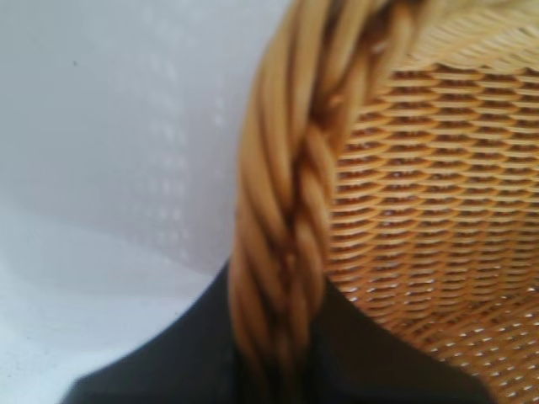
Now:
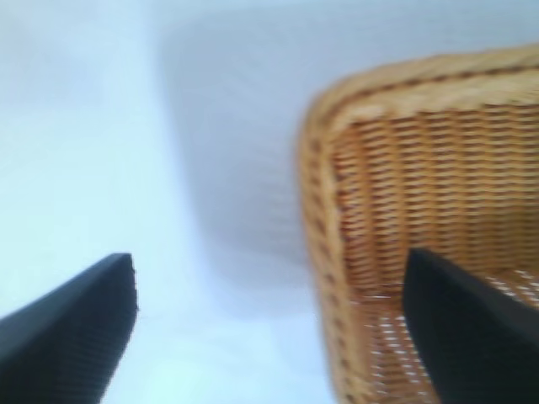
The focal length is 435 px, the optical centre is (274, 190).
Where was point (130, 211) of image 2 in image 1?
out of view
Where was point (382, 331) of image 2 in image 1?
hidden
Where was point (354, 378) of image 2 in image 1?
out of view
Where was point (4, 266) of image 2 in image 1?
out of view
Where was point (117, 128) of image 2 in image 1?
out of view
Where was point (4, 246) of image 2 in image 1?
out of view
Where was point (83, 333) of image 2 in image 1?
on the gripper
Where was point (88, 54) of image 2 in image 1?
out of view
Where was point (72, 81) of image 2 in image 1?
out of view
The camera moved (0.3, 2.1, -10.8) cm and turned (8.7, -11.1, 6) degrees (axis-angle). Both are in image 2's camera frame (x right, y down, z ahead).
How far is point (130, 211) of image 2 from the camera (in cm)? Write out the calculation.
In image 1: out of view, so can't triangulate
Depth by eye ~ 26.8 cm
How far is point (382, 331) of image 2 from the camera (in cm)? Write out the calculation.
In image 1: hidden, so can't triangulate
Depth by eye ~ 28.6 cm
